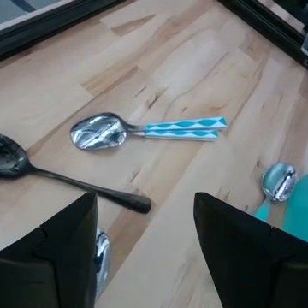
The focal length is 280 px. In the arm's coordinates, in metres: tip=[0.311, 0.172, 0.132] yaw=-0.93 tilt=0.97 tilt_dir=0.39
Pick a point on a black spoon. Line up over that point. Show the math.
Black spoon: at (7, 157)
Going straight down, the gripper lands at: (76, 269)
Offset right in the image: about -0.068 m
Offset up in the image: about 0.078 m
Image right, in the arm's axes = (cos(yaw), sin(yaw)) = (cos(-0.93), sin(-0.93)) = (0.598, -0.802)
Image up, in the arm's axes = (-sin(yaw), cos(yaw)) = (0.802, 0.598)
Move = offset right * image right + offset up * image up = -0.068 * (0.598, -0.802) + 0.078 * (0.802, 0.598) = (0.022, 0.101) m
New position = tip + move = (0.311, 0.172) + (0.022, 0.101) = (0.333, 0.273) m
Length of the move = sqrt(0.022^2 + 0.101^2) = 0.103 m
Lined up already (within 0.02 m)? 0.103 >= 0.02, so no
